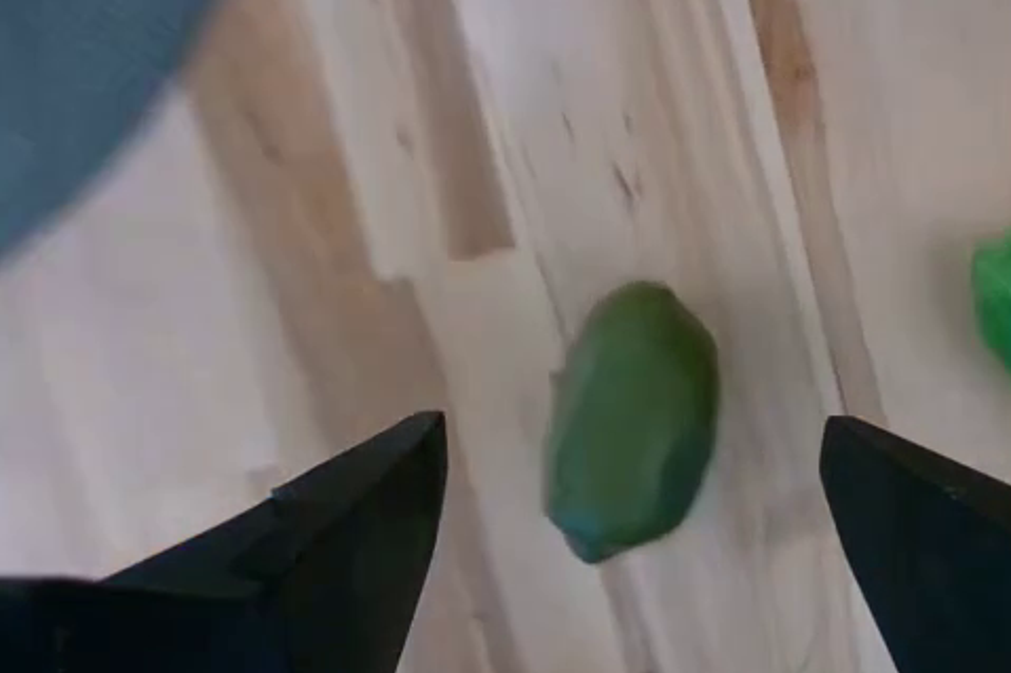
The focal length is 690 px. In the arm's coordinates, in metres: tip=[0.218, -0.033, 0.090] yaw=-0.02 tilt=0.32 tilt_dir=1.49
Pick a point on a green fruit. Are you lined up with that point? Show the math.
Green fruit: at (636, 399)
Spot straight below the gripper: (623, 396)
Gap right in the image ~ 0.004 m
Gap up in the image ~ -0.001 m
Image right, in the arm's axes = (cos(yaw), sin(yaw)) = (cos(-0.02), sin(-0.02)) = (1.000, -0.020)
Image up, in the arm's axes = (-sin(yaw), cos(yaw)) = (0.020, 1.000)
Move = gap right * image right + gap up * image up = 0.004 * (1.000, -0.020) + (-0.001) * (0.020, 1.000) = (0.004, -0.001) m
New position = tip + move = (0.218, -0.033) + (0.004, -0.001) = (0.222, -0.034) m
Length of the move = sqrt(0.004**2 + (-0.001)**2) = 0.004 m
Lined up (within 0.02 m)? 0.004 < 0.02, so yes
